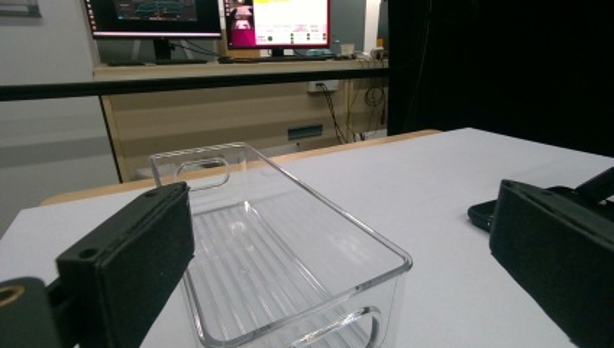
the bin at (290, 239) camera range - 28.2 cm
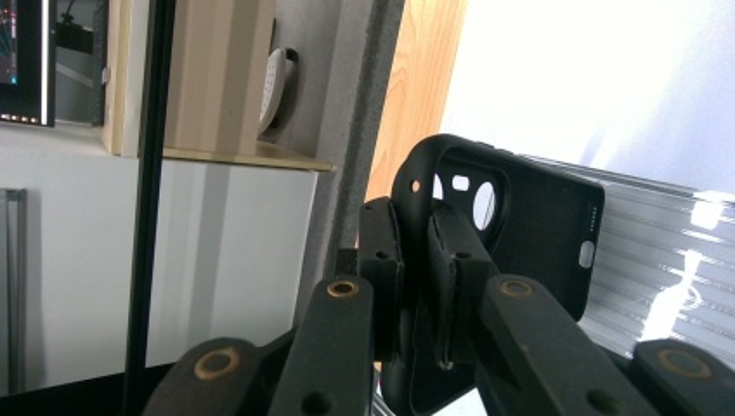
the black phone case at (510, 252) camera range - 15.8 cm
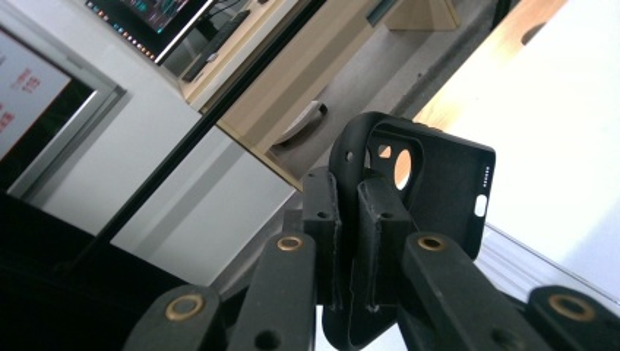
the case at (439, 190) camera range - 15.5 cm
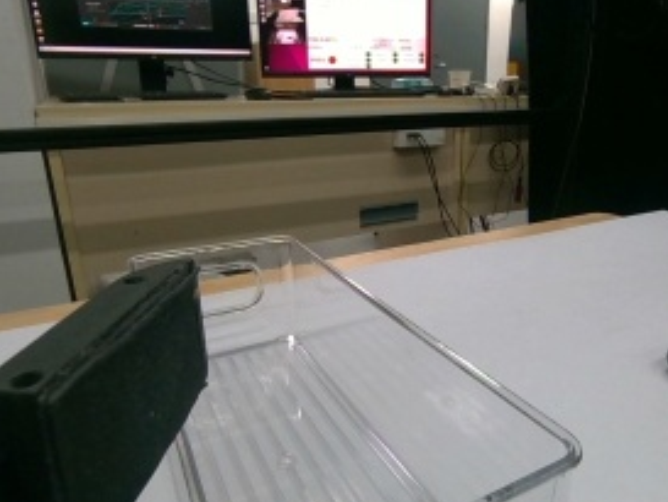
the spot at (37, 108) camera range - 126.9 cm
